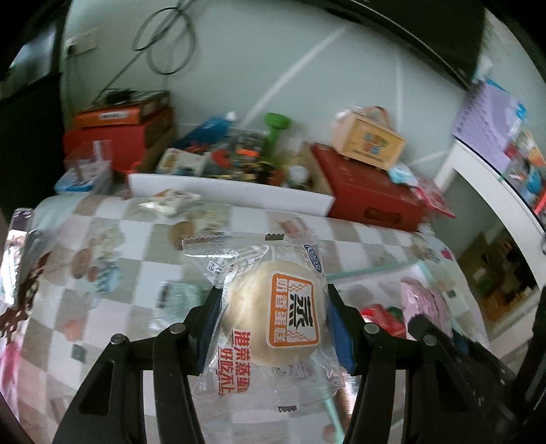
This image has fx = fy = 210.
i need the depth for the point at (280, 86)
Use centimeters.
49.1
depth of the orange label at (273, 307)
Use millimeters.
80
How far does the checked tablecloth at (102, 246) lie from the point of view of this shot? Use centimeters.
24.0
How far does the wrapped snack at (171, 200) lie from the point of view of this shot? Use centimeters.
30.6
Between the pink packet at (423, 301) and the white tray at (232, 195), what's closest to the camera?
pink packet
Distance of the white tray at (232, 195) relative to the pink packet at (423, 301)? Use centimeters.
33.7
